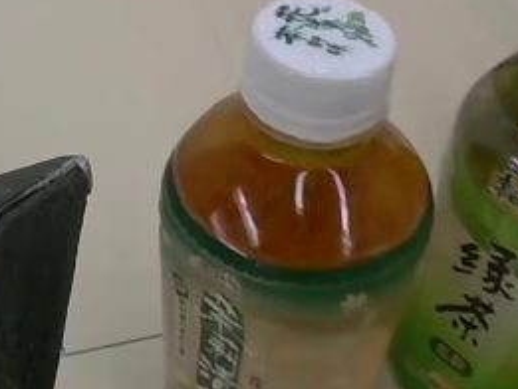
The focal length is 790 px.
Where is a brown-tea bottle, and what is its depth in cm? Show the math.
Pixel: (294, 245)
Opposite edges: (160, 201), (409, 283)
Size in pixels = sqrt((409 - 160)**2 + (283 - 201)**2) = 262 px
Actual size ~ 5.9 cm
Distance from the camera = focal length * actual size / size in pixels = 790 * 5.9 / 262 = 17.8 cm
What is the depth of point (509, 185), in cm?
19.3
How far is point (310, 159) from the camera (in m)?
0.164
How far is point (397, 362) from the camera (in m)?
0.262
